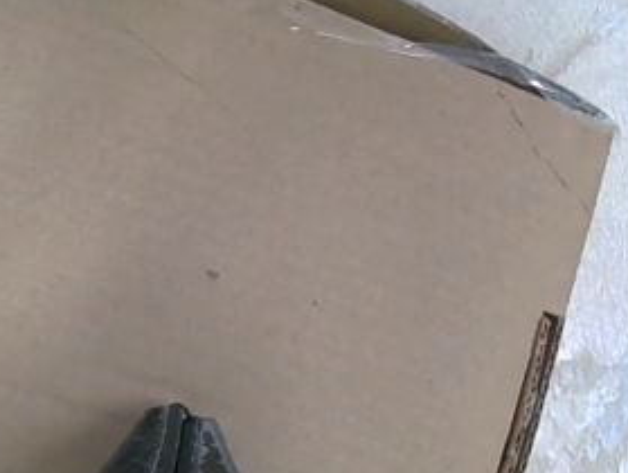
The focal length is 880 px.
If you measured from the camera, would the surface at (190, 456) or the surface at (527, 217) be closer?
Of the surface at (190, 456) and the surface at (527, 217), the lower depth value goes to the surface at (190, 456).
Measure the surface at (5, 95) to the surface at (527, 217), straight line.
A straight line from the surface at (5, 95) to the surface at (527, 217) would be 0.098 m long.
what is distance of the surface at (318, 158) to the camera
From where the picture was taken, the surface at (318, 158) is about 0.168 m away.
